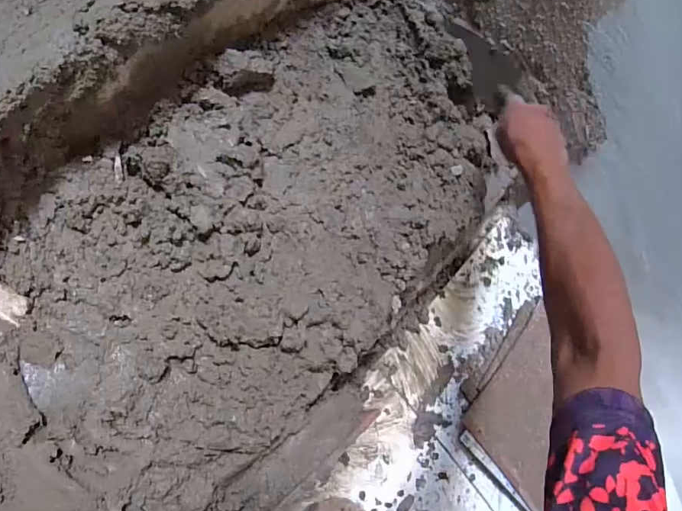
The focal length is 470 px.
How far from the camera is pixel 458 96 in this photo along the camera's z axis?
0.653 metres

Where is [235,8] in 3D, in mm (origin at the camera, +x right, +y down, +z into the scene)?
(-94, -282, 470)

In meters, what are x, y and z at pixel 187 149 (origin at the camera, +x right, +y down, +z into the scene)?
(-0.147, -0.111, 0.450)

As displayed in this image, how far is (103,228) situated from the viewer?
404mm

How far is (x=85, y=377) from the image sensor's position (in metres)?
0.354

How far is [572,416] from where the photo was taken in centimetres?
26.0

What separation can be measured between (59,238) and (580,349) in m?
0.451

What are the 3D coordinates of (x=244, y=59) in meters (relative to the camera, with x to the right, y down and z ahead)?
(-0.089, -0.216, 0.476)

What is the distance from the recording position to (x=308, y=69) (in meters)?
0.555

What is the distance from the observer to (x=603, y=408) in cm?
24.9

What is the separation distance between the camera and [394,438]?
0.619 metres

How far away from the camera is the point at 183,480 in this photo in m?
0.356

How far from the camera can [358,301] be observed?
0.474 meters
